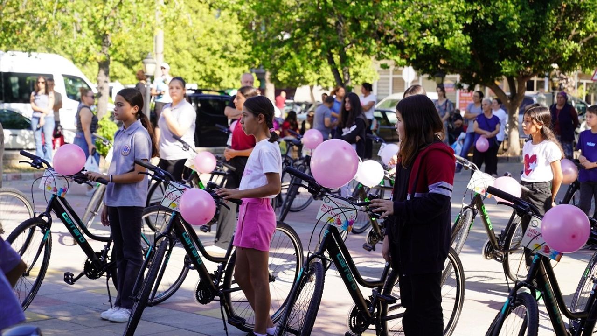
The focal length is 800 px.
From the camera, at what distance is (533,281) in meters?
4.63

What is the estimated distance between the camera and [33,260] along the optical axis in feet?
20.9

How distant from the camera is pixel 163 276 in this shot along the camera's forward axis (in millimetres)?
6762

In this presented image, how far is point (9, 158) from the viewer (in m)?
19.1

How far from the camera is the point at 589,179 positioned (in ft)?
30.8

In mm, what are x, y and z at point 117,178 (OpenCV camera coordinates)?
(-1367, 79, 6062)

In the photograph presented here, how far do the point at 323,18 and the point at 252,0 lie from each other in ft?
8.49

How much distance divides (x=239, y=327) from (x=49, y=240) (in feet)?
5.70

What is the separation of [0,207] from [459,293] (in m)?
4.48

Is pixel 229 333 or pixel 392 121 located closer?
pixel 229 333

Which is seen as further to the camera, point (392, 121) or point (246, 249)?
point (392, 121)

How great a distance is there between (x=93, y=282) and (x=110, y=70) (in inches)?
1745

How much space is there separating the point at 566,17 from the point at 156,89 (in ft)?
40.9

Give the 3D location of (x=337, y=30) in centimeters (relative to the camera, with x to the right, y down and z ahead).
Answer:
(114, -399, 2325)

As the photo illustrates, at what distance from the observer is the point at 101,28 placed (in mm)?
20781

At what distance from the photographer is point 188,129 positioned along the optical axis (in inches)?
370

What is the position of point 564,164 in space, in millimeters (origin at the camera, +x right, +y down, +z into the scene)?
(2704, -40, 8164)

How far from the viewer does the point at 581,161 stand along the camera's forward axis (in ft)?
30.5

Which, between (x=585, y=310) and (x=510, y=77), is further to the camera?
(x=510, y=77)

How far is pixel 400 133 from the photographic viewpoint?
445cm

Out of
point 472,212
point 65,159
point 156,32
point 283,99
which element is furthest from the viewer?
point 283,99

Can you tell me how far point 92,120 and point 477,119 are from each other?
810 centimetres

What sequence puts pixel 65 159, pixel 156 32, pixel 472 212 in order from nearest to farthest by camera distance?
pixel 65 159 < pixel 472 212 < pixel 156 32
